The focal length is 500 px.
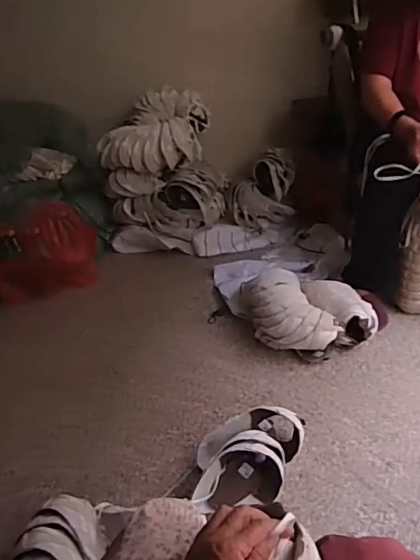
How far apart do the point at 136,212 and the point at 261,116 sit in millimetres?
961

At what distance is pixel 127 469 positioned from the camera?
1.113m

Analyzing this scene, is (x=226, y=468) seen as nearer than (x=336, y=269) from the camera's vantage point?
Yes

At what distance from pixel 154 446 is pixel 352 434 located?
0.473 m

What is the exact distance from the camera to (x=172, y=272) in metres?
1.831

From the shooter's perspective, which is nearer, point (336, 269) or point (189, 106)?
point (336, 269)

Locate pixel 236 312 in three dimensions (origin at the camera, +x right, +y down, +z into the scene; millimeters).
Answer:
(85, 111, 1560)

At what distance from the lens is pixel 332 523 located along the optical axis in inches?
37.51

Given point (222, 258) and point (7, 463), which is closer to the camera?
point (7, 463)

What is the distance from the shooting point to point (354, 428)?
1147mm

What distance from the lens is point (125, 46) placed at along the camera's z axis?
96.29 inches

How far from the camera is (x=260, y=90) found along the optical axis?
2.502 metres

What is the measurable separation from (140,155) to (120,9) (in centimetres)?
88.8

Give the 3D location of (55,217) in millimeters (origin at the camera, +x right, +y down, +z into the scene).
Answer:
(-525, -202, 1731)

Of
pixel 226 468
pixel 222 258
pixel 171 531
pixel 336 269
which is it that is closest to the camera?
pixel 171 531

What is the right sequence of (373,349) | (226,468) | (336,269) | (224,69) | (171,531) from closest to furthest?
(171,531) < (226,468) < (373,349) < (336,269) < (224,69)

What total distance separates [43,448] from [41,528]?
0.323 metres

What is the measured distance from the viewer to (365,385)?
1.257m

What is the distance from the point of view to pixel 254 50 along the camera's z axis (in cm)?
244.2

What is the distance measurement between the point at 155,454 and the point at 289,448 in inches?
12.54

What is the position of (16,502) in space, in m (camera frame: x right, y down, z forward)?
(-0.430, 0.499, 1.061)

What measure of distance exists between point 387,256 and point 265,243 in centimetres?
56.3

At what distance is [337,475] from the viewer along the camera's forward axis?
104.5 cm
